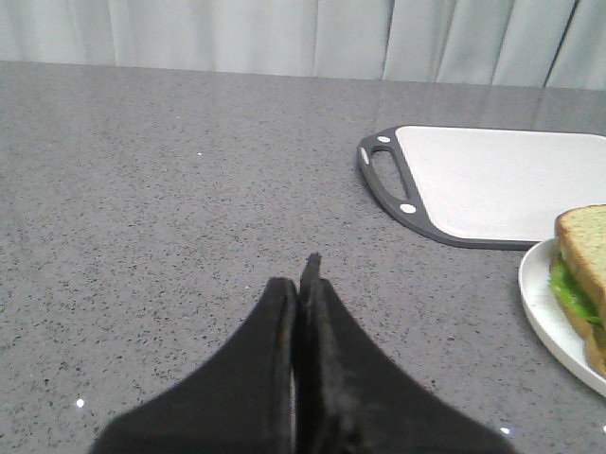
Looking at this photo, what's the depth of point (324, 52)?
About 29.4 inches.

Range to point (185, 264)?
About 15.0 inches.

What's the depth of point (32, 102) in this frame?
About 24.5 inches.

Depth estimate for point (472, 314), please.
About 14.0 inches.

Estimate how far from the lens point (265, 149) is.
About 21.8 inches.

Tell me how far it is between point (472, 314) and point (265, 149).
About 12.0 inches.

